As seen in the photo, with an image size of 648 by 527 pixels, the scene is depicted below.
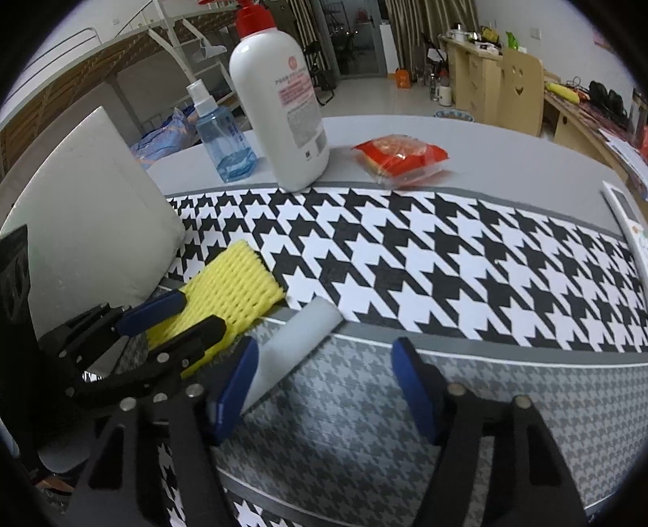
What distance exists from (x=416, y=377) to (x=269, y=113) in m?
0.19

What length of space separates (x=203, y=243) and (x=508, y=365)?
0.25 m

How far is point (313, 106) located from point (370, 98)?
2.67m

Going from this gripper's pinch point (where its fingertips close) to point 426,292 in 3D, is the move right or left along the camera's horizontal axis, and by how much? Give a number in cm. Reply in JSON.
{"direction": "right", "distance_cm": 5.9}

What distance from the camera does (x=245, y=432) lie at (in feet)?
0.38

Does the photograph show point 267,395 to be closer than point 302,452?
No

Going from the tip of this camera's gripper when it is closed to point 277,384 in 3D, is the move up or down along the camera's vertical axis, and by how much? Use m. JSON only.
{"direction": "down", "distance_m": 0.025}

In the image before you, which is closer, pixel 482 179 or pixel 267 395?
pixel 267 395

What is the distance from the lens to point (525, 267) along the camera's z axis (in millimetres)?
128

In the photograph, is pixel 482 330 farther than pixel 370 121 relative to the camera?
No

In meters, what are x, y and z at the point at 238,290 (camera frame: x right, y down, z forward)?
(-0.056, 0.009, 0.155)

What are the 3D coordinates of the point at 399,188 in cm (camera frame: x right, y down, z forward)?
(6.2, -7.2, 19.0)

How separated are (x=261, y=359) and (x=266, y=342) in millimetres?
11

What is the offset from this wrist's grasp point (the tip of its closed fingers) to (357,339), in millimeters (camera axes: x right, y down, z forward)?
(17, -1, 5)

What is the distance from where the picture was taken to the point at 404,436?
3.93 inches

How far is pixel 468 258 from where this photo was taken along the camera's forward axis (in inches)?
5.61

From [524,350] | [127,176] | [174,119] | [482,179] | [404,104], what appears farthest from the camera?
[404,104]

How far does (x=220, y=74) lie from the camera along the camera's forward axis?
7.293 feet

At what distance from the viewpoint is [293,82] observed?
143 mm

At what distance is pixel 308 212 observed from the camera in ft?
0.65

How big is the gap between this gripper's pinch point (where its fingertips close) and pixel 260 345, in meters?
0.04

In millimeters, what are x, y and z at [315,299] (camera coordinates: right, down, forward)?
(-5, 13, 143)

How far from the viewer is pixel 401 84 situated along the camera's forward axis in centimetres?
219.2

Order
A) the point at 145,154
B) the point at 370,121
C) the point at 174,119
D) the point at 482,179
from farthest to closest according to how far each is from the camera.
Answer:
the point at 174,119
the point at 145,154
the point at 370,121
the point at 482,179

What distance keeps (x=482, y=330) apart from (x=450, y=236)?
2.72 inches

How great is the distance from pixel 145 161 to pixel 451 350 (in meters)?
1.53

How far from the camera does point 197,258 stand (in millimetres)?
203
